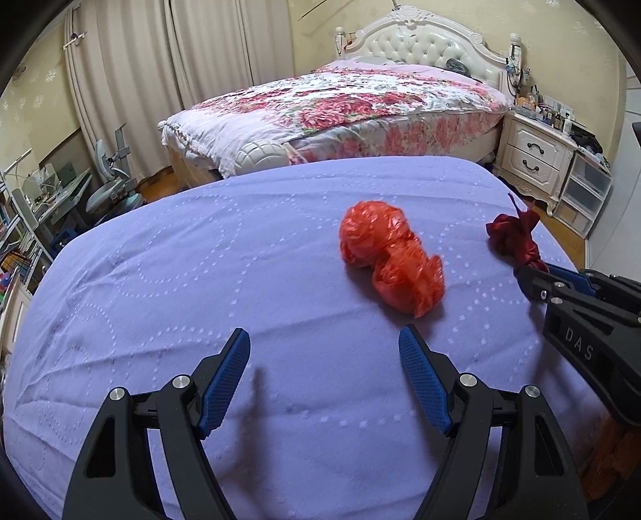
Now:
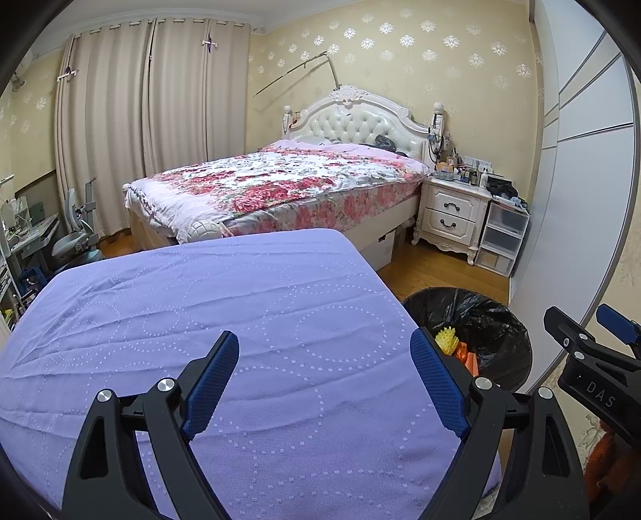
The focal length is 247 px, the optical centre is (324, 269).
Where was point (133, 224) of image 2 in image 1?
[174, 161]
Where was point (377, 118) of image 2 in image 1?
[446, 41]
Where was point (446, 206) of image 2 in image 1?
[529, 146]
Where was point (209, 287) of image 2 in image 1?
[289, 274]
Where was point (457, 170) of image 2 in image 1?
[539, 109]
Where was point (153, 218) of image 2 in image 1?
[189, 149]
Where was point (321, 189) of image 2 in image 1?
[411, 106]
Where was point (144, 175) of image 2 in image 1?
[182, 109]
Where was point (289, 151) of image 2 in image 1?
[349, 71]
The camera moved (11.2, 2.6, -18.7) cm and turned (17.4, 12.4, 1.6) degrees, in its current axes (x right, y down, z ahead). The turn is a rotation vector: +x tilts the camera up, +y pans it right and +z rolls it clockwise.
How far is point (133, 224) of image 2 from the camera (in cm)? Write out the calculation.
Same point in image 1: (174, 161)
Lens distortion: too large to triangulate
Depth by eye ≈ 159.4 cm
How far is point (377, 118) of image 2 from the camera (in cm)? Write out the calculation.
Same point in image 1: (446, 41)
Lens distortion: too large to triangulate
Depth by eye ≈ 193.1 cm
